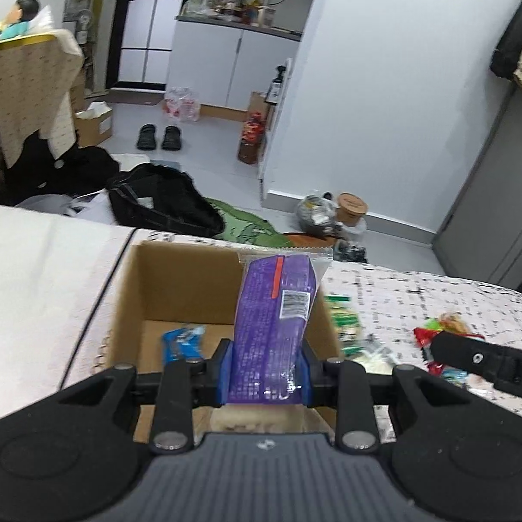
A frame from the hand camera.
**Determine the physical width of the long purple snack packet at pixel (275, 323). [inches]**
1.3 in

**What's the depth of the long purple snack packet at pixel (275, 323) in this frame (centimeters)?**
14.8 cm

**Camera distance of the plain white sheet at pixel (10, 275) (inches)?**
11.5 in

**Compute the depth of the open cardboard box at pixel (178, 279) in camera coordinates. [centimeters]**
28.0 cm

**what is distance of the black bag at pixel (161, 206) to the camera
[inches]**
35.7 in

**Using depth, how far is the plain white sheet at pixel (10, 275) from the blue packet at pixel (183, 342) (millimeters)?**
243 mm

